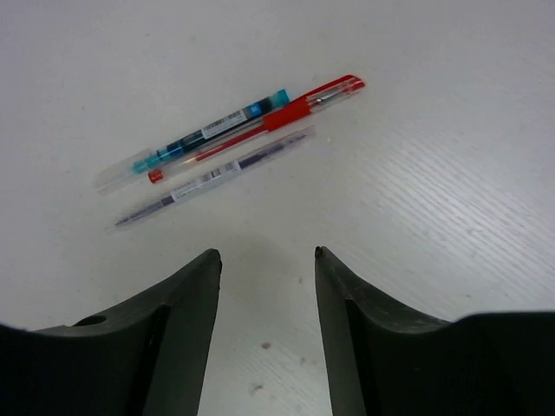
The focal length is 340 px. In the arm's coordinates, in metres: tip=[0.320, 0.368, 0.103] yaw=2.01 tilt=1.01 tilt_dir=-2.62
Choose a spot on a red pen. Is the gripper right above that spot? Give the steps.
Red pen: at (345, 86)
Spot straight below the gripper: (284, 254)
Offset right in the image ≈ 0.040 m
Offset up in the image ≈ 0.103 m
Image right, in the arm's axes = (cos(yaw), sin(yaw)) = (cos(2.01), sin(2.01)) = (-0.425, 0.905)
Image up, in the arm's axes = (-sin(yaw), cos(yaw)) = (-0.905, -0.425)
Move = offset right × image right + offset up × image up = 0.040 × (-0.425, 0.905) + 0.103 × (-0.905, -0.425) = (-0.110, -0.008) m
Goal = tip + move = (0.320, 0.368) + (-0.110, -0.008) = (0.210, 0.360) m
Distance to move = √((-0.110)² + (-0.008)²) = 0.110 m
Lined up (within 0.02 m)? 0.110 ≥ 0.02, so no
